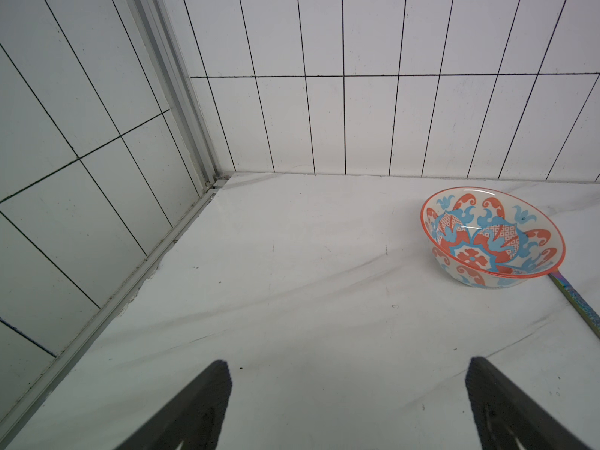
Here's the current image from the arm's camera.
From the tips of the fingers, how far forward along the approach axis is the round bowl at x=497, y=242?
0.172 metres more.
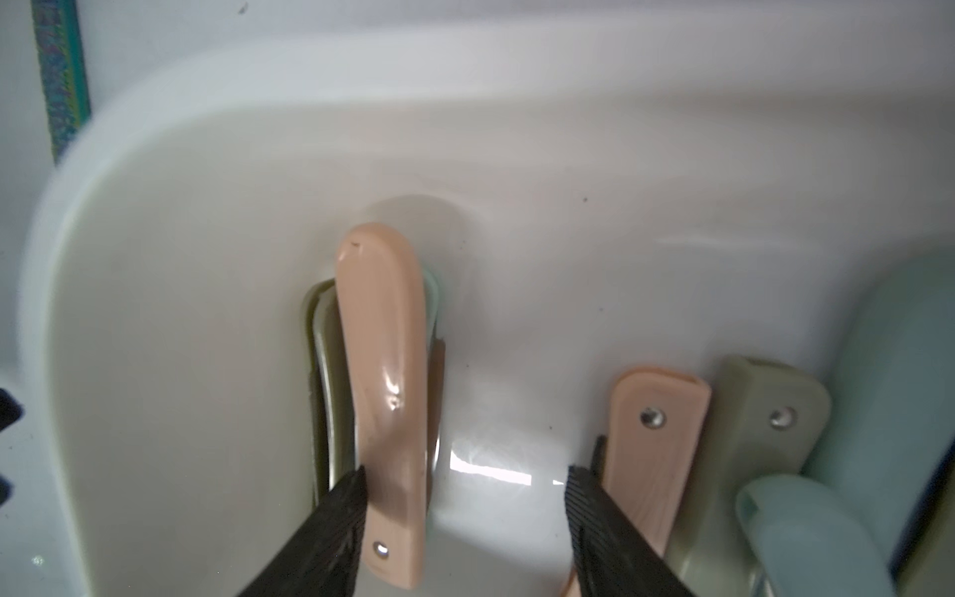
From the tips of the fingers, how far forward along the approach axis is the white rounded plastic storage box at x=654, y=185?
0.025 metres more.
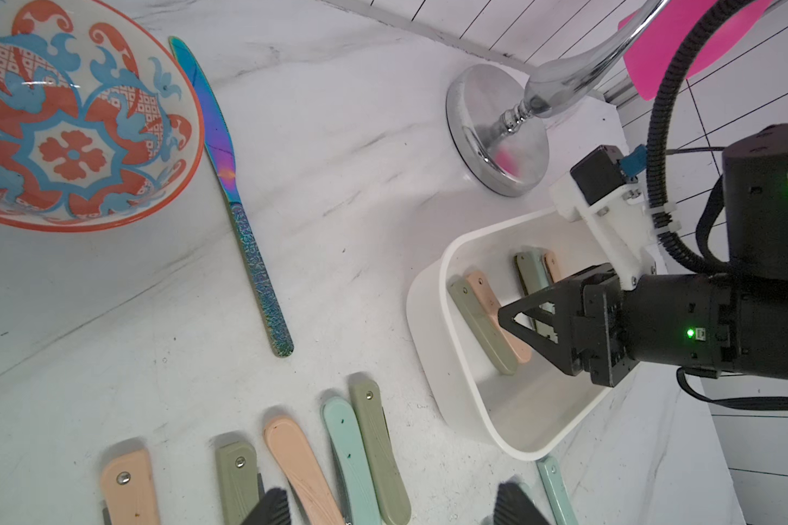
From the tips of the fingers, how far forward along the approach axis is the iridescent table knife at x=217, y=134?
0.217 metres more.
